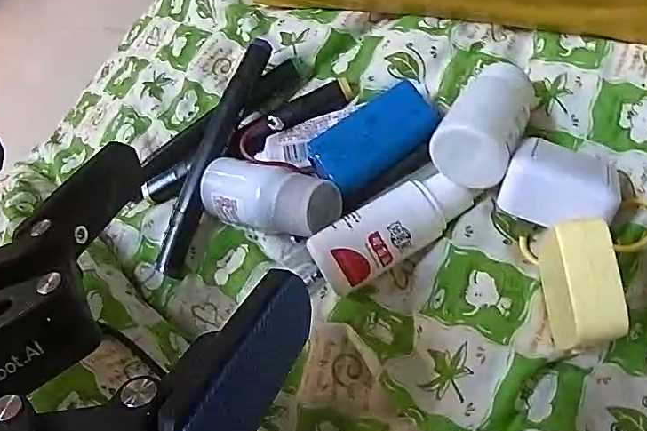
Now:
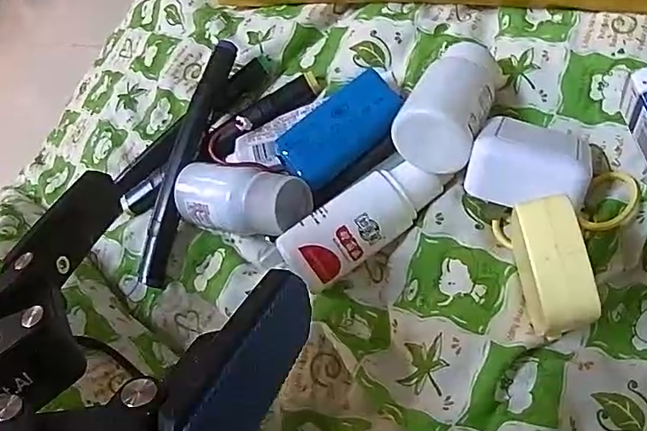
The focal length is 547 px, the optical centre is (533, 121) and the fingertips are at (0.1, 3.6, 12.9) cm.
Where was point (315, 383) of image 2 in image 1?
[337, 383]
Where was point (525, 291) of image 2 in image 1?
[549, 306]
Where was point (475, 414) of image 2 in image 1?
[495, 421]
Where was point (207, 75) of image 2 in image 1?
[240, 71]
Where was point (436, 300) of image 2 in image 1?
[462, 310]
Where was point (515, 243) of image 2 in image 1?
[544, 259]
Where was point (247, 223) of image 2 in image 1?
[275, 222]
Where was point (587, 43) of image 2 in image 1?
[618, 72]
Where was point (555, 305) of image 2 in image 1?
[588, 321]
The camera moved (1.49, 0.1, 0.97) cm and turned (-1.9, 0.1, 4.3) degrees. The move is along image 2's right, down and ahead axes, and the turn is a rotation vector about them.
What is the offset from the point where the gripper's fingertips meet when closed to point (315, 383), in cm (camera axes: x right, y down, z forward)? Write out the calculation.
Match in image 1: (337, 383)
Lens distortion: too large to triangulate
Depth: about 19.3 cm
Right of the camera: about -8.9 cm
Down from the camera: about 10.8 cm
From the fingertips = (right, down, depth) - fingertips = (-8.9, 10.8, 19.3) - (0.1, 3.6, 12.9) = (-9.0, 7.2, 6.4) cm
Between the fingers? no
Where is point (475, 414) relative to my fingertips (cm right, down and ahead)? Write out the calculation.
Match in image 1: (495, 421)
Lens distortion: too large to triangulate
Depth: about 17.6 cm
Right of the camera: about -2.1 cm
Down from the camera: about 10.6 cm
From the fingertips = (right, down, depth) - fingertips = (-2.1, 10.6, 17.6) - (0.1, 3.6, 12.9) = (-2.2, 7.0, 4.7) cm
Between the fingers? no
